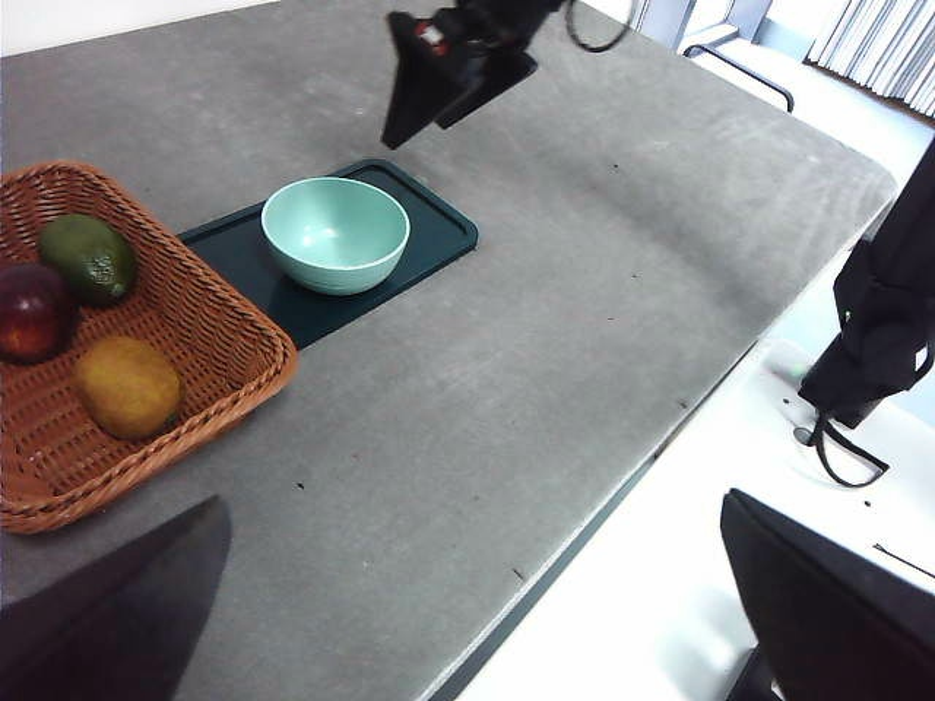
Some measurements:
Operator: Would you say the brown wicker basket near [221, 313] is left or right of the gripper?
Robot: left
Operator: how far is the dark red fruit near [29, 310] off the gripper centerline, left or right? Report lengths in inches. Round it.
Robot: left: 12
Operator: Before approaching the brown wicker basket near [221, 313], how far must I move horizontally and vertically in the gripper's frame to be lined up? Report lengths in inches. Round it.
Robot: left: 7, then down: 3
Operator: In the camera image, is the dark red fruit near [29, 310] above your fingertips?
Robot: yes
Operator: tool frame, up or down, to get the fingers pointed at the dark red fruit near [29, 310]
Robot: down
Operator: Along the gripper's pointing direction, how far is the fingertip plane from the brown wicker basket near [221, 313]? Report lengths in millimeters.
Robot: 348
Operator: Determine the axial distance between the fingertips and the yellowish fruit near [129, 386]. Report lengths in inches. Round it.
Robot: 11
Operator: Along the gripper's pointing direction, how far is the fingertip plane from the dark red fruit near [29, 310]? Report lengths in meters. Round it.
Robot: 0.31
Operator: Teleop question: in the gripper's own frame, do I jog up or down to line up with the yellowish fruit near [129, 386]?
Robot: down
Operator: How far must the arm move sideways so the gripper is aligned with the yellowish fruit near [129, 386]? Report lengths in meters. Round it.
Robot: left: 0.22
